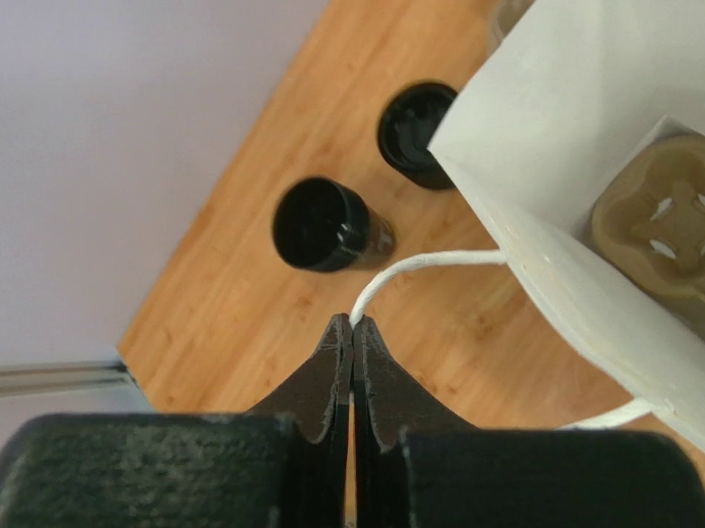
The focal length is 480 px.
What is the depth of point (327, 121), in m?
0.612
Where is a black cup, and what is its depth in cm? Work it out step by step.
Pixel: (416, 110)
Edge pixels: (414, 182), (418, 84)
Size in pixels = sqrt((418 - 414)**2 + (182 - 84)**2) = 98 px
Physical size ~ 9.2 cm
Depth = focal length * physical size / size in pixels = 480 * 9.2 / 98 = 45.1 cm
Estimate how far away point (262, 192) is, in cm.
65.2
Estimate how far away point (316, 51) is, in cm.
63.5
